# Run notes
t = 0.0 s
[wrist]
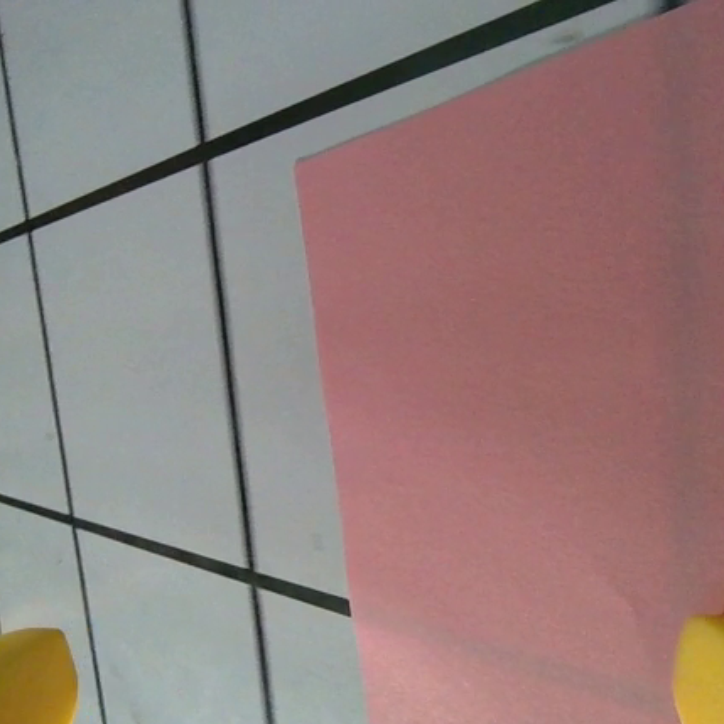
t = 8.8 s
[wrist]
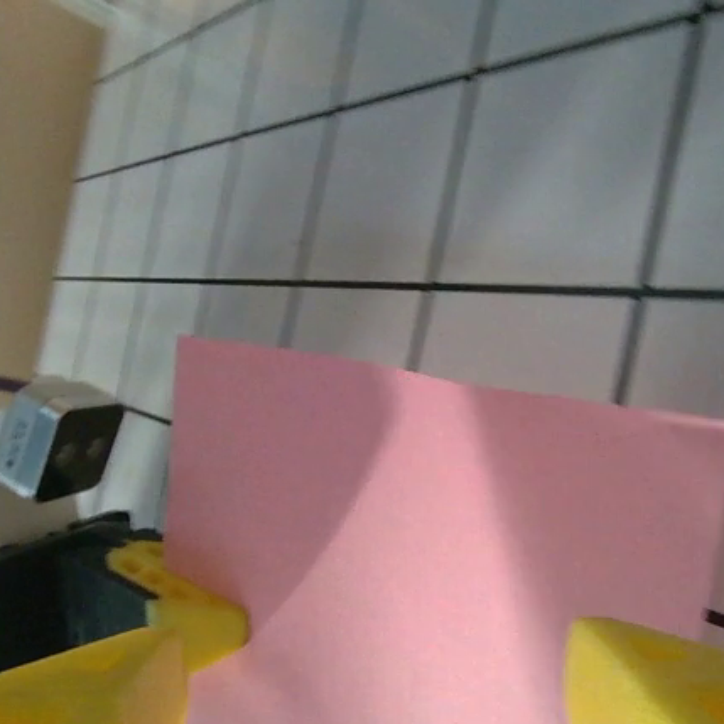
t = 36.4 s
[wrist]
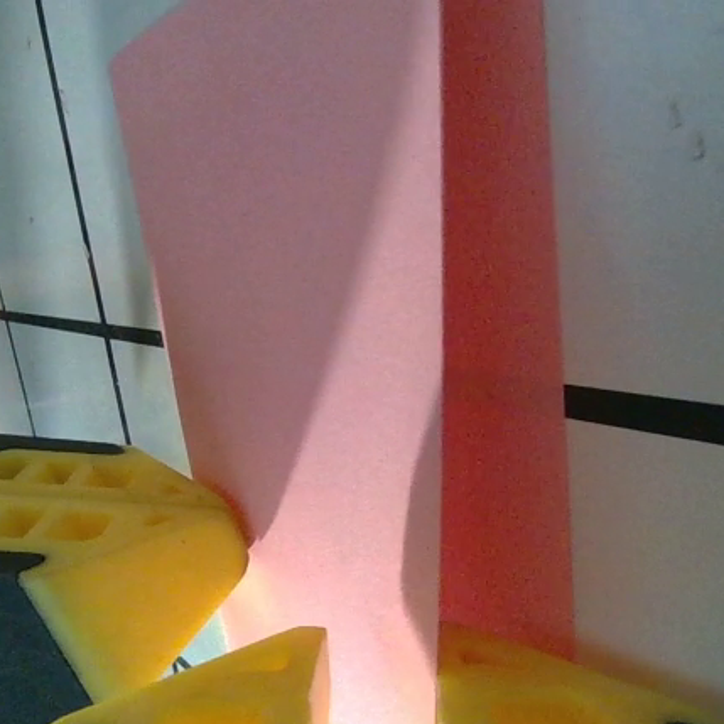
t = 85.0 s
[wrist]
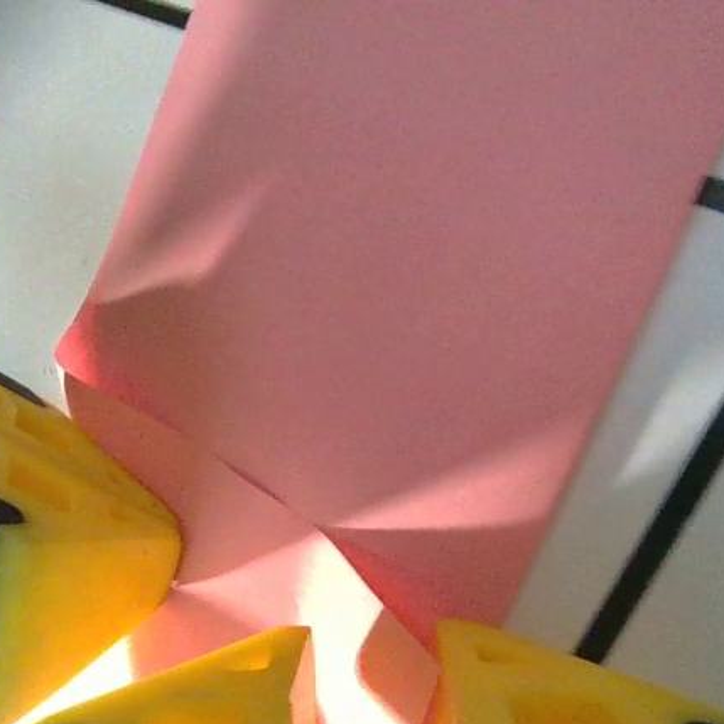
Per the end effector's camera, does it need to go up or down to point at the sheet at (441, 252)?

Up.

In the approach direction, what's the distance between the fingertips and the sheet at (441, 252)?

3.3 cm.

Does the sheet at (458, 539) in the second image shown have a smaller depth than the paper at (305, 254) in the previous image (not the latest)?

No.

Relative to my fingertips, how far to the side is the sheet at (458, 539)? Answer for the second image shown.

Right by 2.9 cm.

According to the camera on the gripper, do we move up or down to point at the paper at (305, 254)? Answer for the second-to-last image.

Up.

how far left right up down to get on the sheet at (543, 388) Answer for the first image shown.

Right by 2.7 cm and up by 3.0 cm.

